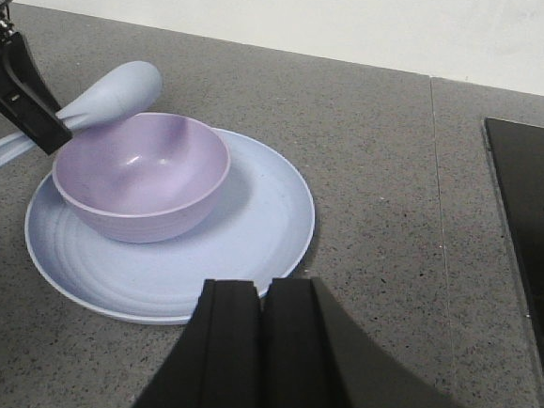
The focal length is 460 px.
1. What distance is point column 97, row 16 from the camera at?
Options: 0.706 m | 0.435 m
0.706 m
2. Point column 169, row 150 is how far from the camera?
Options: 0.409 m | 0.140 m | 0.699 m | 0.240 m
0.409 m
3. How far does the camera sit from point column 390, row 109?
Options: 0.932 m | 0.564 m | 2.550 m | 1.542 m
0.564 m
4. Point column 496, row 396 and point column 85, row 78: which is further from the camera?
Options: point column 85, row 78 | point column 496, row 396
point column 85, row 78
